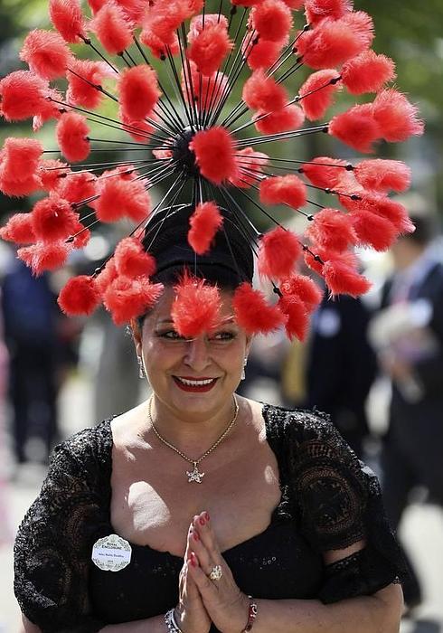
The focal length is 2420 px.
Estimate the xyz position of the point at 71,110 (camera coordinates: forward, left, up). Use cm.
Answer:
(607, 38, 52)

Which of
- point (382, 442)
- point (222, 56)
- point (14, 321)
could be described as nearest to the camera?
point (222, 56)

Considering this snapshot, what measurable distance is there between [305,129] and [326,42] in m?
0.26

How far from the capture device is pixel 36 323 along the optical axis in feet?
65.6

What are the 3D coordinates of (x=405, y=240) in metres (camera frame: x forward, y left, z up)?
(13.96, -1.06, 0.44)

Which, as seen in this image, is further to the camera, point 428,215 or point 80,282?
point 428,215

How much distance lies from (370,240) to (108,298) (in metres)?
0.66

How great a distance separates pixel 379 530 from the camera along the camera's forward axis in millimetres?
6316

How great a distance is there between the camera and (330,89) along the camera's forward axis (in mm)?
6066

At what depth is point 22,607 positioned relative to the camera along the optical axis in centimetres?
620

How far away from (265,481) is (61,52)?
1249 mm

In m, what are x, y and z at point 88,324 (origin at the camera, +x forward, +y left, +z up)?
(29.48, 1.63, -0.09)

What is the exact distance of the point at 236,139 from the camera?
5.89 metres

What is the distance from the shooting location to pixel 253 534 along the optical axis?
615cm

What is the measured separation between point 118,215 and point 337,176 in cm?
62

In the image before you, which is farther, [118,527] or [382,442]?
[382,442]

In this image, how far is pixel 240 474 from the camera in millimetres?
6352

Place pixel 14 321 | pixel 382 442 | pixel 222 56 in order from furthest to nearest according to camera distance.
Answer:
1. pixel 14 321
2. pixel 382 442
3. pixel 222 56

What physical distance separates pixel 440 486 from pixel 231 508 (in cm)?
675

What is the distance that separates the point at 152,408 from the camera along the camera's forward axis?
21.6 feet

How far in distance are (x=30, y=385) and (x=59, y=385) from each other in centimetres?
81

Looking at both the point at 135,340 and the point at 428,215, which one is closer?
the point at 135,340

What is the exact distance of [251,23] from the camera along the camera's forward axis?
5863mm
